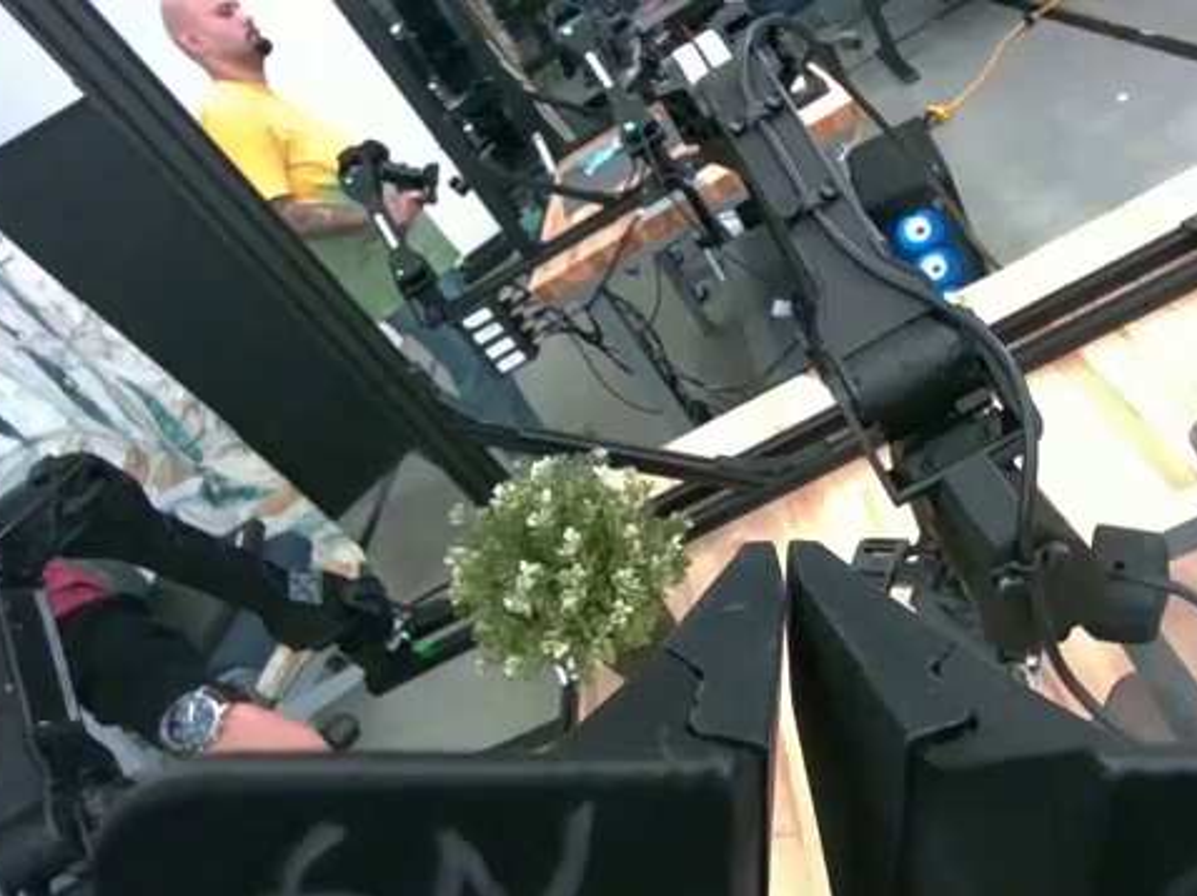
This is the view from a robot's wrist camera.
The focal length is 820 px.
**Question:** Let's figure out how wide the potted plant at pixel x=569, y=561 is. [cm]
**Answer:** 17.4 cm

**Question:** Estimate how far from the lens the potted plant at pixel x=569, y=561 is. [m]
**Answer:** 0.578 m

